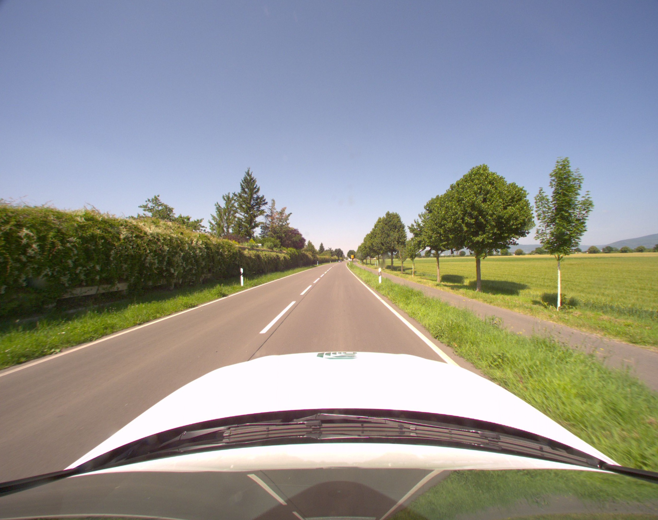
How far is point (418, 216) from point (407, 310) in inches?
786

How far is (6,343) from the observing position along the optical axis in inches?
171

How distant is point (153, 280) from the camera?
399 inches

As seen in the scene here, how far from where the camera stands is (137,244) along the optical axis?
9.05 m

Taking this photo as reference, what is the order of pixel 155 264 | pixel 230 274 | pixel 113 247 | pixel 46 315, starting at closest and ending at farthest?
pixel 46 315
pixel 113 247
pixel 155 264
pixel 230 274

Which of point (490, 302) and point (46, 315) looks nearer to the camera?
point (46, 315)

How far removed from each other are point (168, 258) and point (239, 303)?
439 cm

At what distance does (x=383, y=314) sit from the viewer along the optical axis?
6783 mm

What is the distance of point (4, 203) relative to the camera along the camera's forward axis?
19.6 feet

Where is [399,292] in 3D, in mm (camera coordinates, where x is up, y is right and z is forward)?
(-1248, 2414, 9069)

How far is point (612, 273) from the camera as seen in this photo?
93.6ft

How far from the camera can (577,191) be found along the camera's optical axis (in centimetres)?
1076

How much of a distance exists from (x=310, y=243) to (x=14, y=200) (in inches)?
2487

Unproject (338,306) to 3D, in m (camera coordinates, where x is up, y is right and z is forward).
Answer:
(-1.56, 0.15, 8.07)

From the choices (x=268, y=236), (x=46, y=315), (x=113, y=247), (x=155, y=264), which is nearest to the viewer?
(x=46, y=315)

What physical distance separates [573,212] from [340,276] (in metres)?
16.8

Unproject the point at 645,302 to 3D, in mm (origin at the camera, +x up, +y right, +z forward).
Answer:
(-1886, 13574, 10722)

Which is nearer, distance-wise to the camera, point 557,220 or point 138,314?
point 138,314

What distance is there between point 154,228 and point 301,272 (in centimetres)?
2011

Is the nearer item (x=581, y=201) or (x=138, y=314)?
(x=138, y=314)

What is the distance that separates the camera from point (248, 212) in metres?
38.4

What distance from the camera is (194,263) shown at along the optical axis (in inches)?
504

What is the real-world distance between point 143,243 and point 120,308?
2.74 meters
